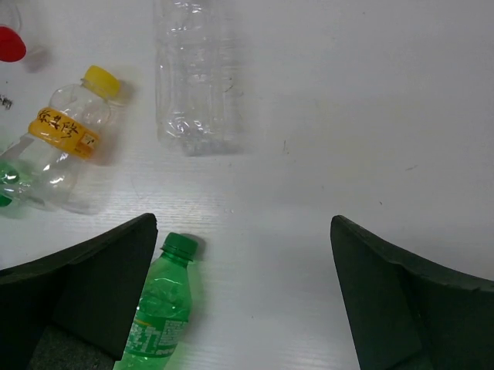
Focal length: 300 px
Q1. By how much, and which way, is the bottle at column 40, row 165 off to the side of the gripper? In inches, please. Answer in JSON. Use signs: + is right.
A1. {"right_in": -8.3}

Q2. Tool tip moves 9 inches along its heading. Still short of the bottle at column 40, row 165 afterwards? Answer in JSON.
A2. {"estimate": false}

